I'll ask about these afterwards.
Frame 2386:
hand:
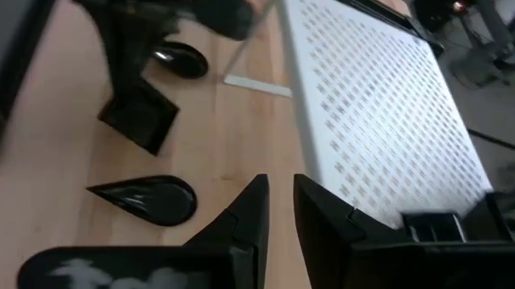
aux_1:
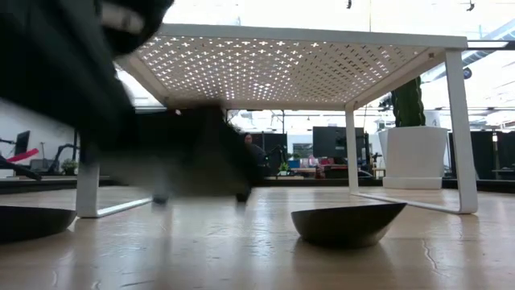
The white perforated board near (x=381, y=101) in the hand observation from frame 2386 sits 24.9 cm from the camera.
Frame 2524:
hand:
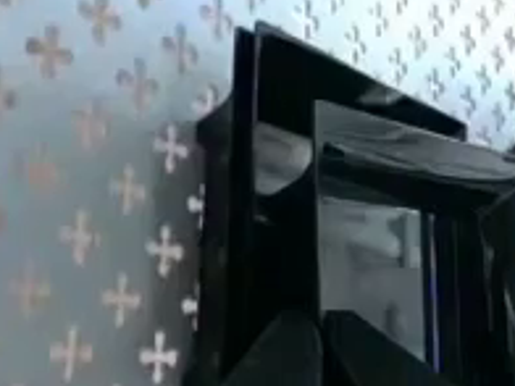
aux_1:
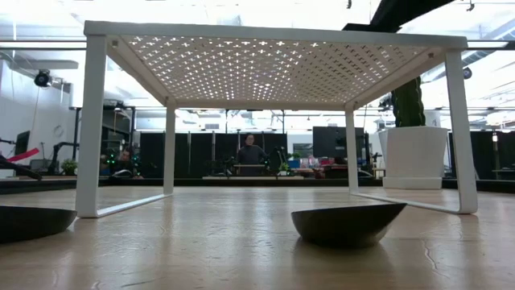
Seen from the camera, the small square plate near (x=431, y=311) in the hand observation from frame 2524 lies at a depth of 14.5 cm.
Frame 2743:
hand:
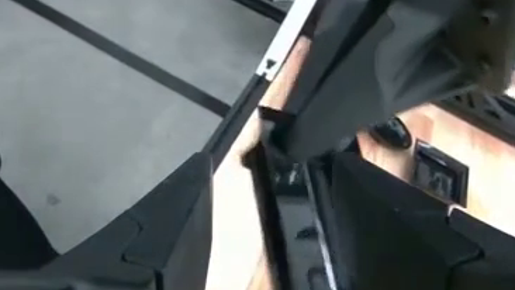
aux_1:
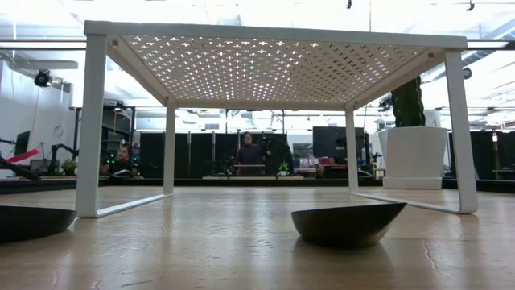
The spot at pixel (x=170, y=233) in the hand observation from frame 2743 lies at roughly 6.9 cm from the camera.
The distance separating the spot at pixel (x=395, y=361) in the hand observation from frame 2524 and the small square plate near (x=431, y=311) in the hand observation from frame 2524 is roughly 5.4 cm.
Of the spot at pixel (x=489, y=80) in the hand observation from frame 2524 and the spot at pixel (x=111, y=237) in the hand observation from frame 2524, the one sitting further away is the spot at pixel (x=489, y=80) in the hand observation from frame 2524.
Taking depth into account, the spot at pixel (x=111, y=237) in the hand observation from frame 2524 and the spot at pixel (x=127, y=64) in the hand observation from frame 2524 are 2.5 cm apart.
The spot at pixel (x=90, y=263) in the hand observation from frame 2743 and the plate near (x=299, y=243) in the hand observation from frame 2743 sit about 7.5 cm from each other.
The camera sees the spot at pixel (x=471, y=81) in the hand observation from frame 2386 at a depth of 309.3 cm.
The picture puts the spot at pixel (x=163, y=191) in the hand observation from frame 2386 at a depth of 26.9 cm.
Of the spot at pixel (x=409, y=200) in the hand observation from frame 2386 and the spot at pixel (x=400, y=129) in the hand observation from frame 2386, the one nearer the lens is the spot at pixel (x=409, y=200) in the hand observation from frame 2386.
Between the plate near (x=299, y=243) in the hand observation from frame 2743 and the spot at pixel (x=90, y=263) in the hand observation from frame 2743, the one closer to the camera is the spot at pixel (x=90, y=263) in the hand observation from frame 2743.
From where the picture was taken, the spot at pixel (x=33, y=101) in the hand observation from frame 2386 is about 25.5 cm away.
